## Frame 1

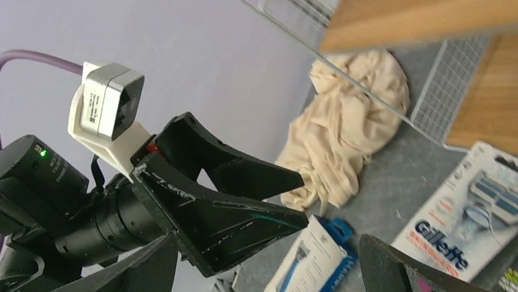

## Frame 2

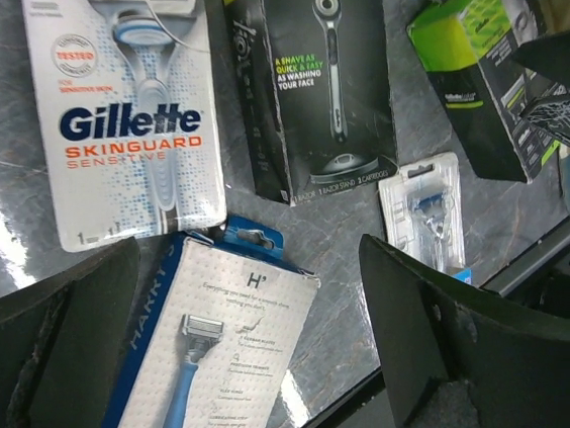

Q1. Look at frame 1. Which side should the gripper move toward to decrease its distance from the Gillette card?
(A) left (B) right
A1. B

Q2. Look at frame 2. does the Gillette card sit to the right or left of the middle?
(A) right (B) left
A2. B

